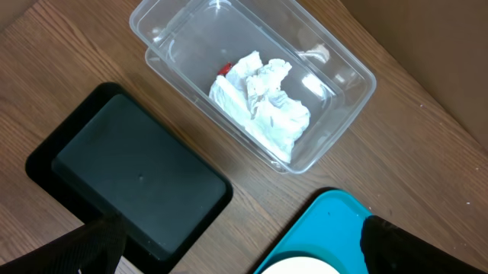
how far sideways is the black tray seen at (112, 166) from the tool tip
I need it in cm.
Left by 21.8 centimetres

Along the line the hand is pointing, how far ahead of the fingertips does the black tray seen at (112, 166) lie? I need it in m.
Approx. 0.270 metres

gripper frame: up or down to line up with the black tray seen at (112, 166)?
Down

